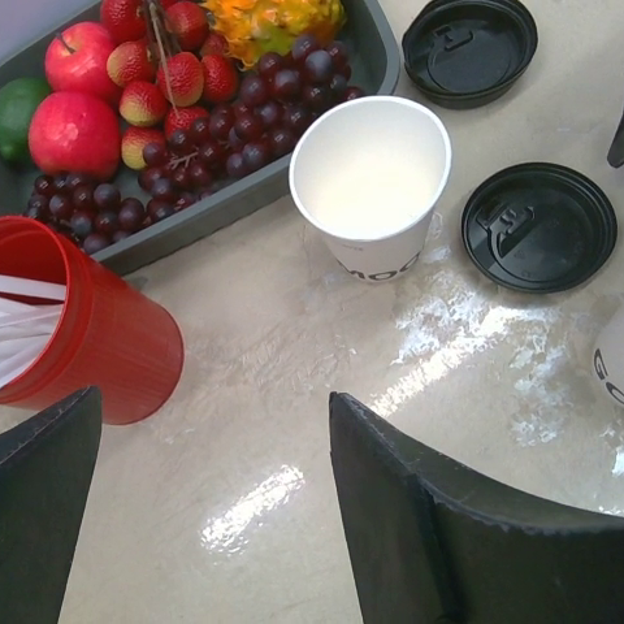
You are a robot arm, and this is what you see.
Find: distance between gripper tips and the black lid near 468,48. (in millimetres)
Answer: 377
Is the lidless white cup near 372,161 right of the gripper or left of it?
Answer: right
How far do the fingertips need to slide left or right to match up with the white paper cup near 620,351, in millimetres? Use signs: + is right.
Answer: +204
